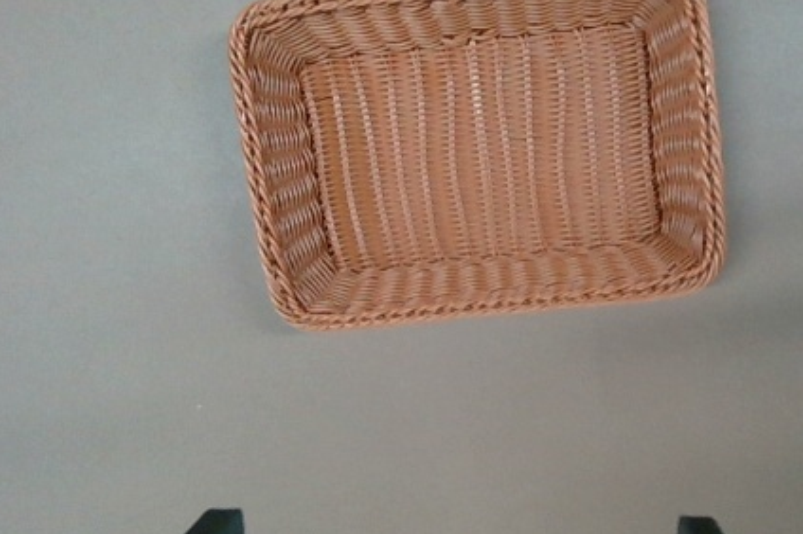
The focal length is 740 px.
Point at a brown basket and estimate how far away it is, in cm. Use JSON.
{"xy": [470, 142], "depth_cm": 59.7}
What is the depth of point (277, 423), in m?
0.64
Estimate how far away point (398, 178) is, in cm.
60.2
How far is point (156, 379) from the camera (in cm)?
63.2
